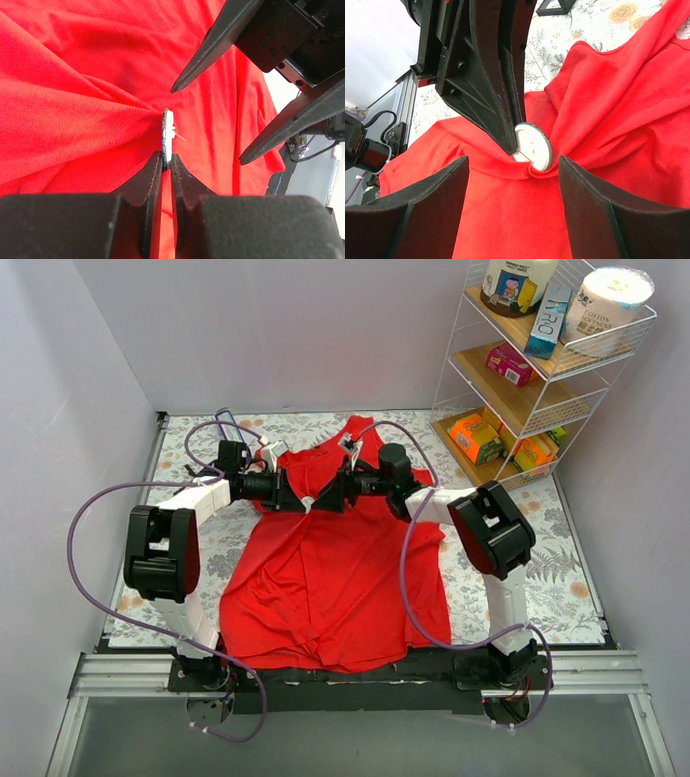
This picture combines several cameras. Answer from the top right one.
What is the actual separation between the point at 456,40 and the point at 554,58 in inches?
8.91

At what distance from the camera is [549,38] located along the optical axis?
37.7 centimetres

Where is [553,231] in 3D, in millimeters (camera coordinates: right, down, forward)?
(36, 102, 221)

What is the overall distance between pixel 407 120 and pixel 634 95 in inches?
19.22

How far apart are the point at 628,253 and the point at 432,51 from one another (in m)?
0.171

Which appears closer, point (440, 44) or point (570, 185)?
point (570, 185)

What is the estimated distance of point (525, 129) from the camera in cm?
16.9

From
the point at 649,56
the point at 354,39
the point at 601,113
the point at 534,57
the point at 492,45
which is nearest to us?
the point at 492,45

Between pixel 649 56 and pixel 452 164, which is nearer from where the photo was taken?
pixel 452 164

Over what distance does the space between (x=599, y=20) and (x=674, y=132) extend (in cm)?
21.7

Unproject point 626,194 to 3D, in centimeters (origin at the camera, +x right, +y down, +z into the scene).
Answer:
(4.1, 2.5, 8.4)

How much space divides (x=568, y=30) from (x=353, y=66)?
0.608 metres

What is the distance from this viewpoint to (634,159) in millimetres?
213

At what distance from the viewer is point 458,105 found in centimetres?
19.0

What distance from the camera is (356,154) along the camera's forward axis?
406mm

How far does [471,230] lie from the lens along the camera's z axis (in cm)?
27.3

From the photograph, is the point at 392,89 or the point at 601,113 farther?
the point at 392,89

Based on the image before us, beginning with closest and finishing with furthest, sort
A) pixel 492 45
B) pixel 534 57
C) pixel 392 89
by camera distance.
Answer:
pixel 492 45, pixel 534 57, pixel 392 89

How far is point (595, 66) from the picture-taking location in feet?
0.804

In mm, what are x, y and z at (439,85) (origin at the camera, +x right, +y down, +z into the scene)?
(-65, -36, 182)

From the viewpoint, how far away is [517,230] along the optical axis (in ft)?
0.792

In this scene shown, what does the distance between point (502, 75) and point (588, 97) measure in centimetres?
10.9

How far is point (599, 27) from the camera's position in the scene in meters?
0.326
